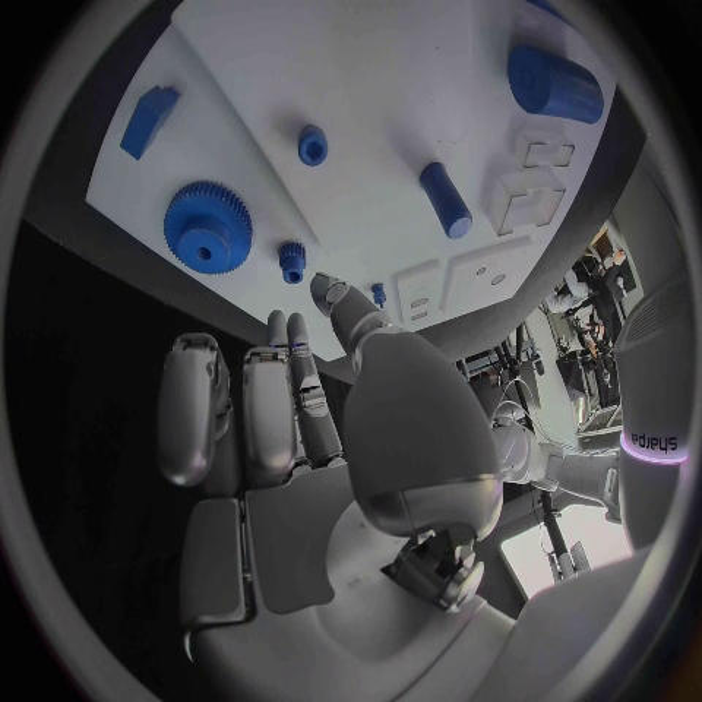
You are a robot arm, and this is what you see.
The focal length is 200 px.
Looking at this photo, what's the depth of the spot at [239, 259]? about 12.3 centimetres
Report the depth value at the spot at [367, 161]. about 8.7 centimetres
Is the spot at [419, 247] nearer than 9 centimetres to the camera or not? no
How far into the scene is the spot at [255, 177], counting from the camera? about 9.0 centimetres
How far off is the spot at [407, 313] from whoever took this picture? about 26.4 centimetres
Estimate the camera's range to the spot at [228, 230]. about 10.1 centimetres
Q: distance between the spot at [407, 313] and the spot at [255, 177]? about 22.5 centimetres
